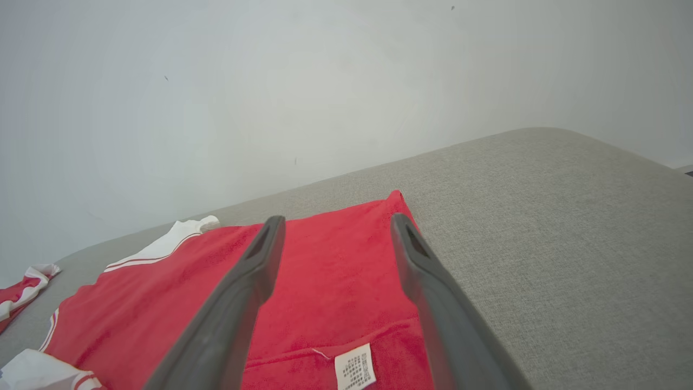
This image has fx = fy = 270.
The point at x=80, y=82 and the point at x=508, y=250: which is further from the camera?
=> the point at x=80, y=82
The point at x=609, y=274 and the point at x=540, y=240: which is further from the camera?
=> the point at x=540, y=240
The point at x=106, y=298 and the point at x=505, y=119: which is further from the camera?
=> the point at x=505, y=119
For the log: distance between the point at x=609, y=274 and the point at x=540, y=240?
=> 5.1 centimeters
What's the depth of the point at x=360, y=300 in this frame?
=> 21.5 centimeters
